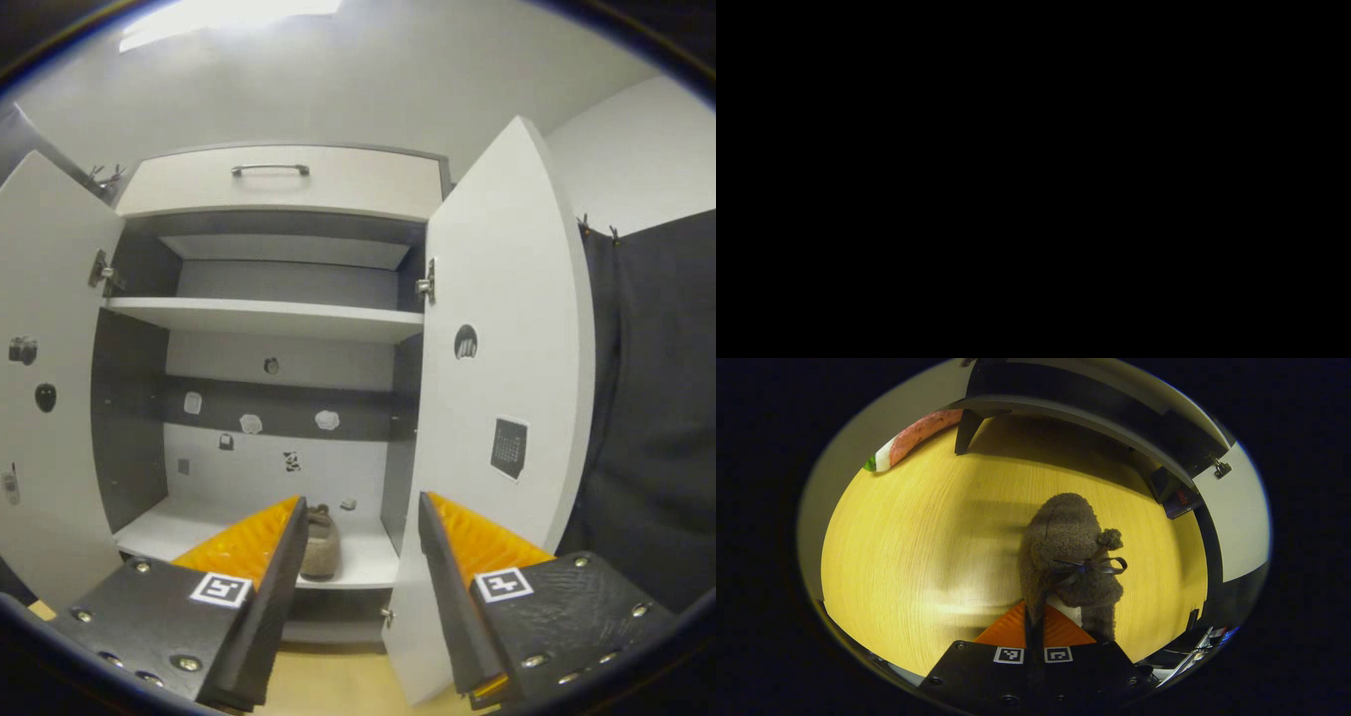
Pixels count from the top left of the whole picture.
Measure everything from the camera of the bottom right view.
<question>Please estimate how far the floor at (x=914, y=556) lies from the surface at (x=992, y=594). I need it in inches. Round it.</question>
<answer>Around 4 in, point to point.</answer>
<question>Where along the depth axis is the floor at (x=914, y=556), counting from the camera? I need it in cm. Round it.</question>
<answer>Depth: 15 cm.</answer>
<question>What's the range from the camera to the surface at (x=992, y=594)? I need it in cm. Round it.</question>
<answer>It's roughly 16 cm from the lens.</answer>
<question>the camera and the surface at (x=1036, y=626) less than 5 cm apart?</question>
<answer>nope</answer>
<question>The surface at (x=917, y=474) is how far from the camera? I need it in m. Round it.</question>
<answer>Looks like 0.18 m.</answer>
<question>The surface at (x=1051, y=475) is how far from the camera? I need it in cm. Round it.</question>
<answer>23 cm from the camera.</answer>
